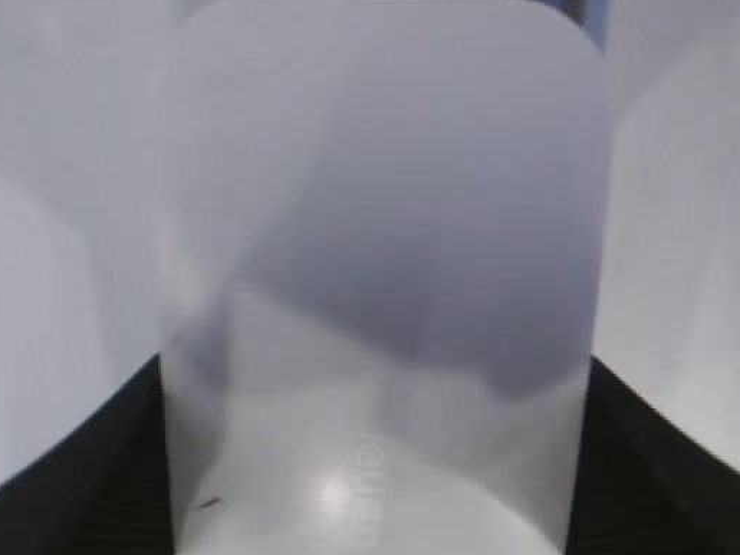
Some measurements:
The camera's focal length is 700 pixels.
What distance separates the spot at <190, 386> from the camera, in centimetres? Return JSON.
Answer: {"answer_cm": 9.9}
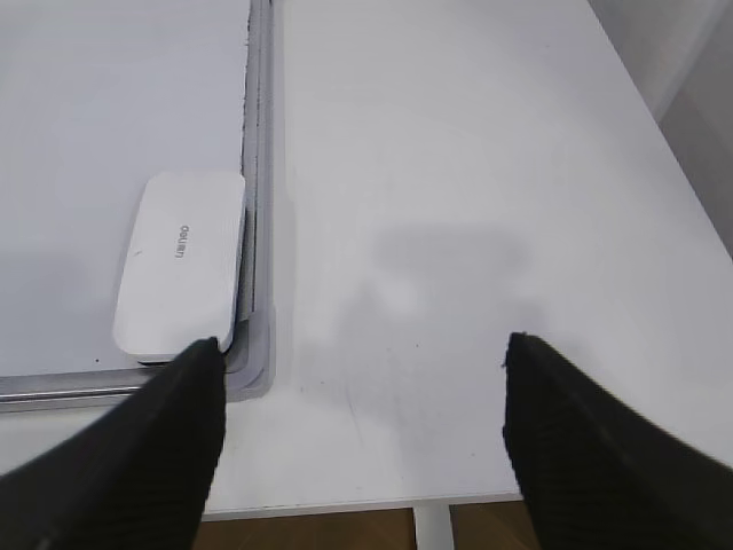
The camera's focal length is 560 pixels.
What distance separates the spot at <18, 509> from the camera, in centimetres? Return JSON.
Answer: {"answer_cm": 6.4}
